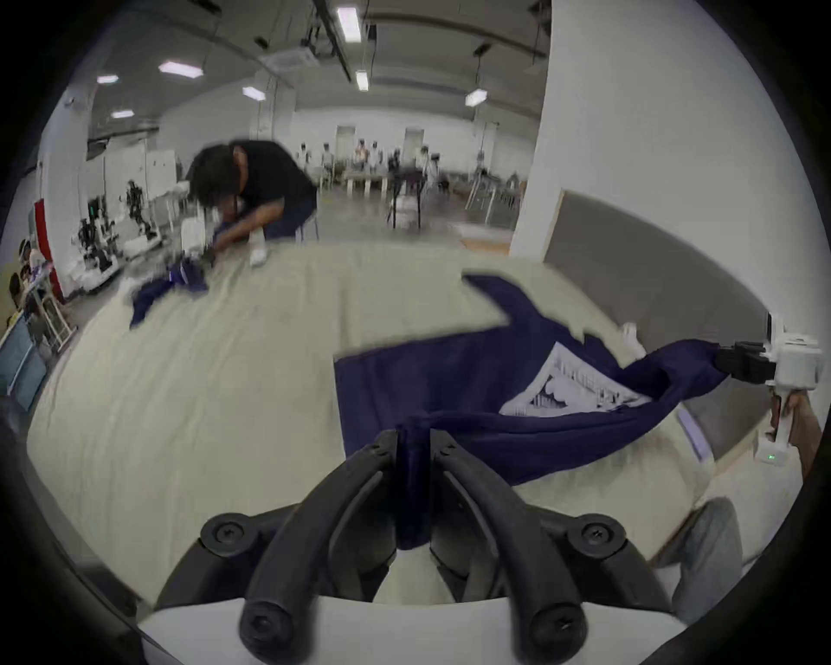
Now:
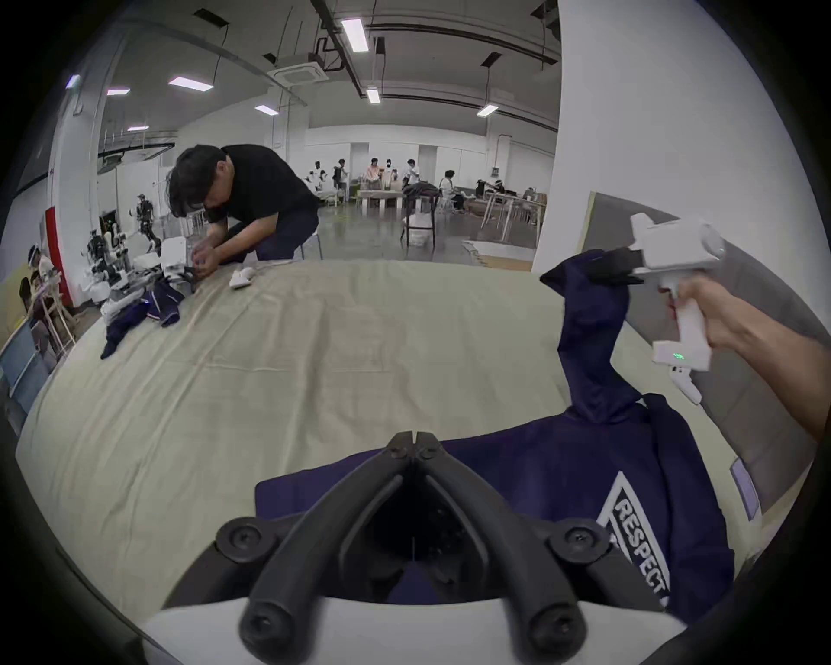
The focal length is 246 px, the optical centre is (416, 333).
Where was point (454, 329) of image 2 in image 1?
[441, 296]
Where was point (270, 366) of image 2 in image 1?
[307, 321]
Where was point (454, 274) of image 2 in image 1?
[440, 256]
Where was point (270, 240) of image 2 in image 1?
[275, 223]
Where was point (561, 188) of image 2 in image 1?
[538, 181]
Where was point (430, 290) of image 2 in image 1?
[422, 268]
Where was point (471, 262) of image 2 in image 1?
[456, 244]
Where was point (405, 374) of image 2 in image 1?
[409, 325]
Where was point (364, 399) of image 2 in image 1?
[382, 340]
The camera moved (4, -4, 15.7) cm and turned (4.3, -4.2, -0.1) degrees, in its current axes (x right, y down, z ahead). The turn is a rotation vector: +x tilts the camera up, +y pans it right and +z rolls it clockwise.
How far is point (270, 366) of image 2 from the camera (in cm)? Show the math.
In image 1: (307, 321)
Lens distortion: too large to triangulate
Depth by eye ≈ 35.3 cm
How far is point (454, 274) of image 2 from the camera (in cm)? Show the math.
In image 1: (440, 256)
Lens distortion: small
Corrected for the turn = (440, 256) rotated by (-4.3, 4.2, 0.1) degrees = (458, 275)
Parallax in x = 458 - 454 = 4 px, too small to triangulate
Depth by eye ≈ 75.1 cm
